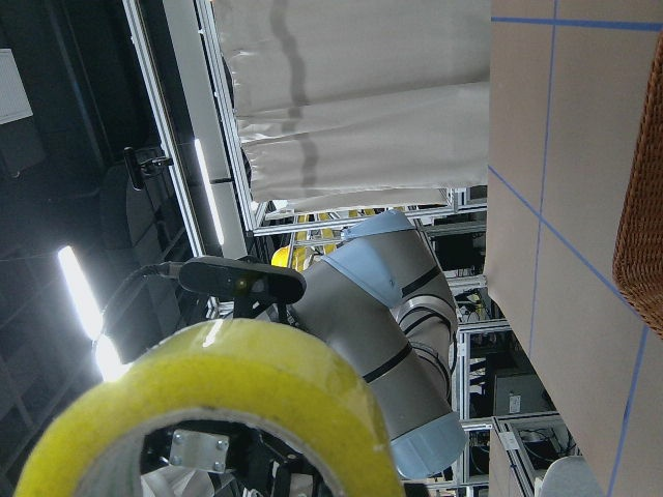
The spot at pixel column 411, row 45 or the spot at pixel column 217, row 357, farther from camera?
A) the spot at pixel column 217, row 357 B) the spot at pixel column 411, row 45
B
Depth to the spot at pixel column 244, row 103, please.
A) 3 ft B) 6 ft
B
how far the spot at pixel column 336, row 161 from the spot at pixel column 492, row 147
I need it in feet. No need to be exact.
3 ft
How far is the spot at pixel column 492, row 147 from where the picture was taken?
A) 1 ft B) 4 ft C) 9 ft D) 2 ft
B
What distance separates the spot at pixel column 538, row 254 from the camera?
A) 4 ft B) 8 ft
A
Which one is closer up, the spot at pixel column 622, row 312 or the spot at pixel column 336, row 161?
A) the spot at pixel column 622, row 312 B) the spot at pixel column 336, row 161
A
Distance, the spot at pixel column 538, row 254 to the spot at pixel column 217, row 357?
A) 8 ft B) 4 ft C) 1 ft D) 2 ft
B
